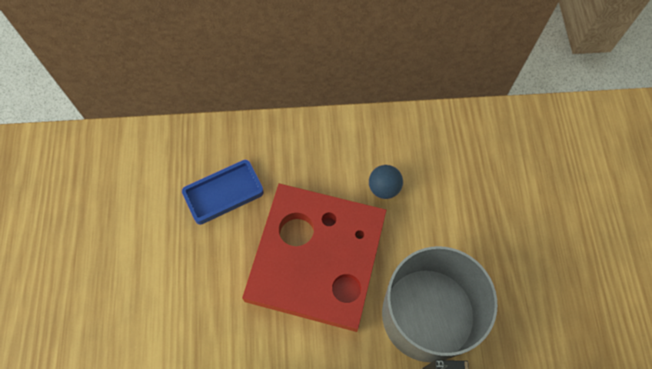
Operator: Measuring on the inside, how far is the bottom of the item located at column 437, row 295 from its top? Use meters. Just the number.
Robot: 0.079
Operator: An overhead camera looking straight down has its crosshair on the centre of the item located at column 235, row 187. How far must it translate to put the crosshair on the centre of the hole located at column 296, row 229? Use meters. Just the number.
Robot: 0.101
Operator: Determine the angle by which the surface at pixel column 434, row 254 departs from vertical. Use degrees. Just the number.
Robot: 1
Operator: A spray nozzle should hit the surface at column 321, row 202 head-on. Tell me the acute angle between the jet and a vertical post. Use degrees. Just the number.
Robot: 0
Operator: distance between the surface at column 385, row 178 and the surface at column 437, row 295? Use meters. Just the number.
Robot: 0.140
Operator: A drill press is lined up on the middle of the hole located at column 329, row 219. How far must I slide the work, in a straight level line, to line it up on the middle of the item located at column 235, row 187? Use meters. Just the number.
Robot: 0.130
